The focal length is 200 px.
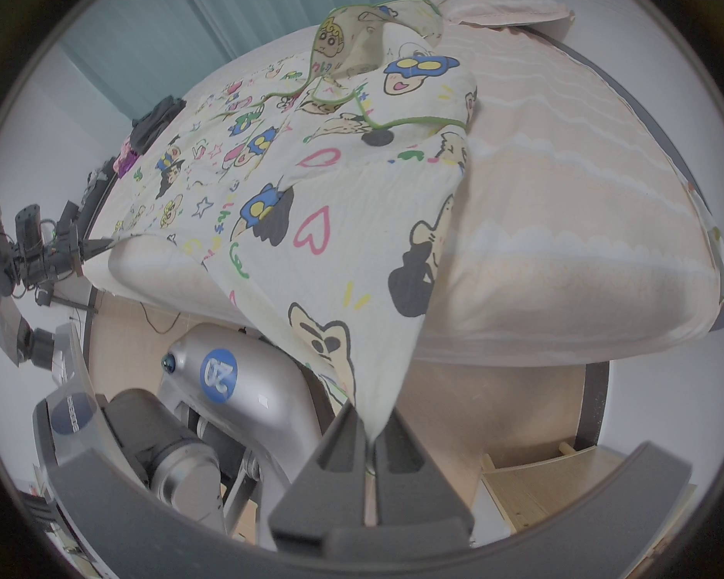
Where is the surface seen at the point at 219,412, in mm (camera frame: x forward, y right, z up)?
(273, -254, -216)

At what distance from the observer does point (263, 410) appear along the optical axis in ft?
0.873

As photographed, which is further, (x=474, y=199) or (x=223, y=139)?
(x=223, y=139)

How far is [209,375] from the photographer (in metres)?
0.289

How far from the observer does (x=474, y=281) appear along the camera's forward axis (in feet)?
0.311

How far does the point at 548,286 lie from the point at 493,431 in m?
0.516

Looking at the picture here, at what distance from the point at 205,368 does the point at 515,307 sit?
0.444m

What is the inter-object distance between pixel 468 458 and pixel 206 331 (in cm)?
68.4

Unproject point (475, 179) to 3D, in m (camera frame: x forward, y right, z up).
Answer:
(0.100, 0.067, 0.065)

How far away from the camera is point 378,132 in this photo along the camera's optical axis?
0.332 ft

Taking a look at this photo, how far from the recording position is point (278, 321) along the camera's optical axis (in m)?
0.099

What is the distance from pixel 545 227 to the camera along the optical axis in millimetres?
87

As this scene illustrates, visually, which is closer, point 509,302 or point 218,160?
point 509,302

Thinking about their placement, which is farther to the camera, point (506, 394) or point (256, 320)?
point (506, 394)

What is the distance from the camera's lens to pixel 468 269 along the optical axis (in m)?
0.095

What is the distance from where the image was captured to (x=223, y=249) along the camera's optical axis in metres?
0.116

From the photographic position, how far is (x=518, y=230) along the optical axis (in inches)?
3.54

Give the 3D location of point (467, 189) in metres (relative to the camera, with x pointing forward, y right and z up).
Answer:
(0.100, 0.060, 0.057)

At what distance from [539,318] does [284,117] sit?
253mm

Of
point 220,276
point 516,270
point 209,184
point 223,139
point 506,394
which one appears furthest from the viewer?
point 506,394

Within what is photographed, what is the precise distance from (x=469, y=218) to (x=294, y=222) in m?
0.093

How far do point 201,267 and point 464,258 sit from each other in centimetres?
18.6

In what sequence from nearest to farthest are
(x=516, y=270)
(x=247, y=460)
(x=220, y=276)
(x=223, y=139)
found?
(x=516, y=270) < (x=220, y=276) < (x=223, y=139) < (x=247, y=460)
